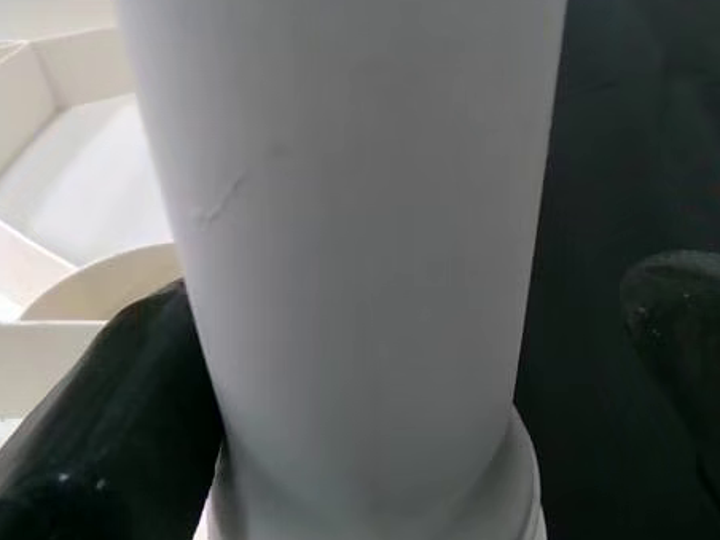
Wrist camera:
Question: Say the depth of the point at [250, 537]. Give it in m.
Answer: 0.081

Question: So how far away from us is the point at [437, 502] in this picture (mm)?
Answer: 73

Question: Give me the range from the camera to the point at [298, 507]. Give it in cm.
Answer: 7.3

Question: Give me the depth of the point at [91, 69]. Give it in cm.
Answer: 30.5

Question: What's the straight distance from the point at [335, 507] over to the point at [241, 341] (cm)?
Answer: 2.3

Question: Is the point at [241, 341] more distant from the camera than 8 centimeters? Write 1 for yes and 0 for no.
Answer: 0

